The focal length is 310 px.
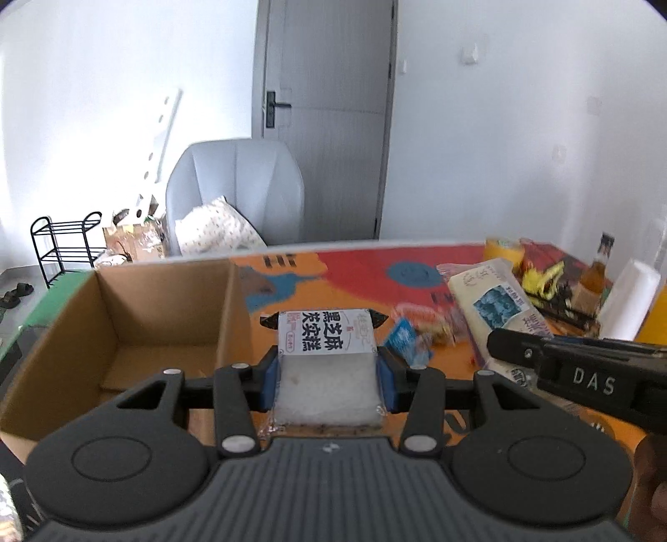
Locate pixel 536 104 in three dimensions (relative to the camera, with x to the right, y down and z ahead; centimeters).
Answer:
(67.7, -57.0, 72.1)

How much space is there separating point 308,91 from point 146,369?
1.876m

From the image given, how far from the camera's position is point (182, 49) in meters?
1.336

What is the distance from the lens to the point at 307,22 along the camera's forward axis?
142.1cm

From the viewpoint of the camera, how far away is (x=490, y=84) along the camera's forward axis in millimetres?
911

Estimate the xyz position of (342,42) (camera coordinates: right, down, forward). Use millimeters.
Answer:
(89, -1487, 1533)

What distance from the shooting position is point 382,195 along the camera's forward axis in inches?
83.04

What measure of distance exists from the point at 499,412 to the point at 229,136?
6.492 ft

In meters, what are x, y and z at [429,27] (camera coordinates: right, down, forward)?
(0.538, -1.345, 1.180)

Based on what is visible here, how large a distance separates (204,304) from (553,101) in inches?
41.68

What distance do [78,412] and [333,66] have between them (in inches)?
80.39

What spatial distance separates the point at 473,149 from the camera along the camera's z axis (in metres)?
1.103

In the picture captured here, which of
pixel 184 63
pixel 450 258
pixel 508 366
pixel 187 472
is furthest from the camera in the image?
pixel 184 63

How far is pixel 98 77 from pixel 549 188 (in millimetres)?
2439

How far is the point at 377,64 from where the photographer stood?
164.4 cm

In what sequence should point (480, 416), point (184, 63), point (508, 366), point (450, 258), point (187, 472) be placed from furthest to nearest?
point (184, 63) → point (450, 258) → point (508, 366) → point (480, 416) → point (187, 472)

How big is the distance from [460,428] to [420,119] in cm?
165.5

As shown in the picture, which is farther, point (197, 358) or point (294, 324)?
point (197, 358)

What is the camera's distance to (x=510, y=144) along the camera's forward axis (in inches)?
34.89

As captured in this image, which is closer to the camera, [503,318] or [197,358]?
[503,318]

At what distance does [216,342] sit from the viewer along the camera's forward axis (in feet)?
1.029

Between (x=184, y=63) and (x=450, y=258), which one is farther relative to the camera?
(x=184, y=63)

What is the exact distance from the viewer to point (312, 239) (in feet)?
7.120
